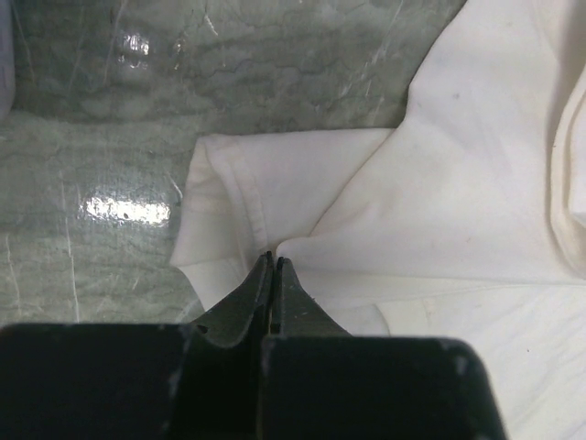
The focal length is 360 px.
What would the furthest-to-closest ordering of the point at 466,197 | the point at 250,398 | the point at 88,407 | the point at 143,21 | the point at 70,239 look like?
the point at 466,197, the point at 70,239, the point at 143,21, the point at 250,398, the point at 88,407

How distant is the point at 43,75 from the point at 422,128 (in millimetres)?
148

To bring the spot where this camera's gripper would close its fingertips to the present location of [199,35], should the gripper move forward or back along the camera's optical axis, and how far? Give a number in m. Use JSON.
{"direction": "back", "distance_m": 0.020}

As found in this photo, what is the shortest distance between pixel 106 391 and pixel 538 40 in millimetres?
197

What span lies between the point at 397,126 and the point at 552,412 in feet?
0.791

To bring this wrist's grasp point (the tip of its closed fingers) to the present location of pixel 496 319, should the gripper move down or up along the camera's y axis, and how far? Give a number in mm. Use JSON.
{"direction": "down", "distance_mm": 39}

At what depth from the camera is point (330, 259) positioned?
0.166 meters

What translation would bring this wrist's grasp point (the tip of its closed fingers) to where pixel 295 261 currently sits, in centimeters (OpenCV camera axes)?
(0.8, 0.0, 1.4)

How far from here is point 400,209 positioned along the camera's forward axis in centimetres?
16.5

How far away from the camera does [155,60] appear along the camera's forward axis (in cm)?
12.9

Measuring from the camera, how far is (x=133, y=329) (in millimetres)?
34

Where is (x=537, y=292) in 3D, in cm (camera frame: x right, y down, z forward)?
(14.1, 4.1, 20.4)

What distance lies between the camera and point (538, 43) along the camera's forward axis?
0.153 metres

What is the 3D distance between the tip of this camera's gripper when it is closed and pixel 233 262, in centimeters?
2.5

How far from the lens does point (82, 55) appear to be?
0.125m

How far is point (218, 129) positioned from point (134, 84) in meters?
0.034

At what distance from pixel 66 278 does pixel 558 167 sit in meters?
0.236

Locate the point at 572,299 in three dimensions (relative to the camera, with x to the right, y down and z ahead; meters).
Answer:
(0.168, 0.046, 0.212)

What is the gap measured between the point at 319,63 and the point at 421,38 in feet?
0.143

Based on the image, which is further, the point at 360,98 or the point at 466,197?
the point at 466,197

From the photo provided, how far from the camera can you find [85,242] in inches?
5.87

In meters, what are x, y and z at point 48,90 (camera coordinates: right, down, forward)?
(-0.087, -0.047, 0.127)

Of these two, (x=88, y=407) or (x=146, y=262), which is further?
(x=146, y=262)

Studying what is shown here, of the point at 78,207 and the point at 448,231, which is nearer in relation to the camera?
the point at 78,207

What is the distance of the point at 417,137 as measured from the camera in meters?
0.157

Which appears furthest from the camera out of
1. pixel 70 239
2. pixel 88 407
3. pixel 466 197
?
pixel 466 197

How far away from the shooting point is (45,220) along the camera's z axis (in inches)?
5.62
